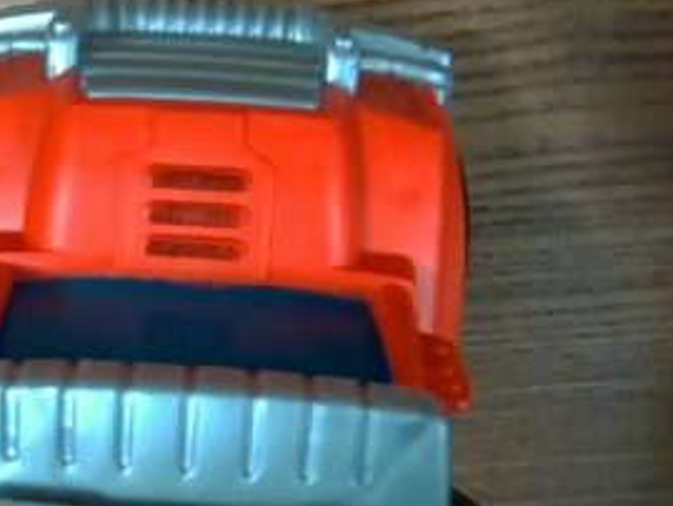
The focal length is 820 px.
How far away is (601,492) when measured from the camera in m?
0.151

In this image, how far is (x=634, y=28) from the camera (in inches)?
4.66

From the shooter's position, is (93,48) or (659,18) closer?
(93,48)

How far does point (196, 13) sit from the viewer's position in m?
0.089

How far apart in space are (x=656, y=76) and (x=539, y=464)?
0.066 m

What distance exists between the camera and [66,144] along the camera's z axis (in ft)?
0.254

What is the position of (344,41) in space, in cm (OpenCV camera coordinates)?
(0.0, -2.3, 9.1)

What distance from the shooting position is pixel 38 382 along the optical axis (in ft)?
0.201

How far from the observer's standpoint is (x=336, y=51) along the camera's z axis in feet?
0.297

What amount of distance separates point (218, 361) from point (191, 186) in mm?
19

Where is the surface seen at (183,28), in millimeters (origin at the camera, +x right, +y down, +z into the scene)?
(-17, -25, 88)

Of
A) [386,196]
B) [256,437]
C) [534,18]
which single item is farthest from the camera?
[534,18]

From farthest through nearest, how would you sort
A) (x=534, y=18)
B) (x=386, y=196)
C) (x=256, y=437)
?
(x=534, y=18) > (x=386, y=196) > (x=256, y=437)

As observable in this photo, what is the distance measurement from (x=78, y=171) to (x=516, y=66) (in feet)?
0.218

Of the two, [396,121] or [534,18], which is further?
[534,18]

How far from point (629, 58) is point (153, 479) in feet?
0.294

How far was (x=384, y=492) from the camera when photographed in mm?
69

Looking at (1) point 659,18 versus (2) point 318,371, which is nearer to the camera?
(2) point 318,371

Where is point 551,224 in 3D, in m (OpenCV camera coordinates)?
(0.031, -0.004, 0.129)

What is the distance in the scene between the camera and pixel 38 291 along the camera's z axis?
74mm

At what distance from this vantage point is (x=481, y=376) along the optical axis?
138mm
